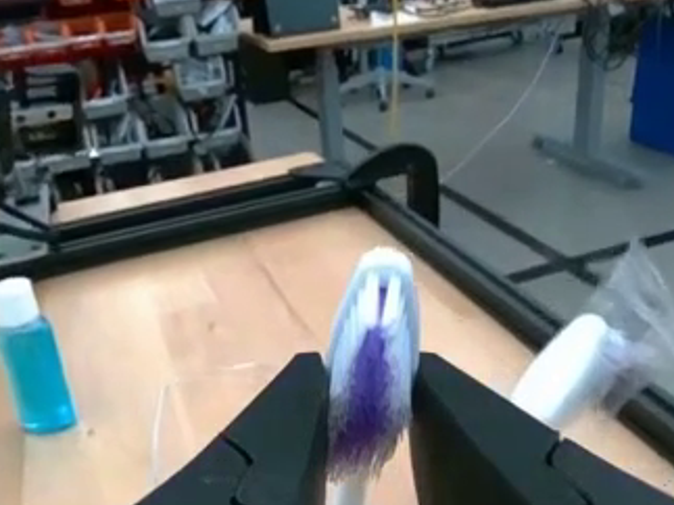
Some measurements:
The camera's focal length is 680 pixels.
[request] If I'm looking through this camera, how far away is the spot at (645, 230)?
[reply] 8.0 ft.
[request] Which is farther out, the spot at (140, 67) or the spot at (449, 190)?
[reply] The spot at (449, 190), by depth.
[request] How much greater is the camera distance to the spot at (324, 92) than to the spot at (172, 232)?
[reply] Roughly 6.4 ft farther from the camera.
[request] Determine the distance from the spot at (470, 215) to the spot at (55, 451).
[reply] roughly 7.9 ft
[request] If I'm looking through this camera, how far away is the spot at (470, 215)?
[reply] The camera is 8.7 ft from the spot at (470, 215).
[request] How far does the camera sit from the spot at (55, 451)?
[reply] Looks like 1.2 ft.
[request] Say how far the spot at (140, 67) is from the spot at (324, 92).
[reply] The distance is about 2.4 ft.
[request] I need the actual distance from the spot at (645, 230) to the spot at (172, 232), not the on-screen one.
[reply] Straight line: 7.3 ft.
